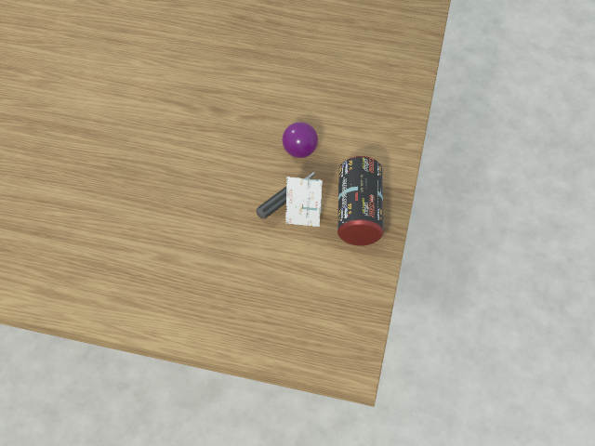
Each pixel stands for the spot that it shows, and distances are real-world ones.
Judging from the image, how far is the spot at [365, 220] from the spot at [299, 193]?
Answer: 4.2 in
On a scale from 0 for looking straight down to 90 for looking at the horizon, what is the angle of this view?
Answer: 33 degrees
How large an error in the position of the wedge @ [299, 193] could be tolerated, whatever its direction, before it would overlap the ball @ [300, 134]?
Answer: 3.4 in
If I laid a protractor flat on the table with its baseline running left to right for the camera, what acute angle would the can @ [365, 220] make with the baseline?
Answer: 87 degrees
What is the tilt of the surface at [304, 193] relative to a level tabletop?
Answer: 74 degrees
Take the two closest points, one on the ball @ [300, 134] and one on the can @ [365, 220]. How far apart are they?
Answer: 2.2 in
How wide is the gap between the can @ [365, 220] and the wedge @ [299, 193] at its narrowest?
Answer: 1.0 in
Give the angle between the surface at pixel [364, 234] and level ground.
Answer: 90 degrees
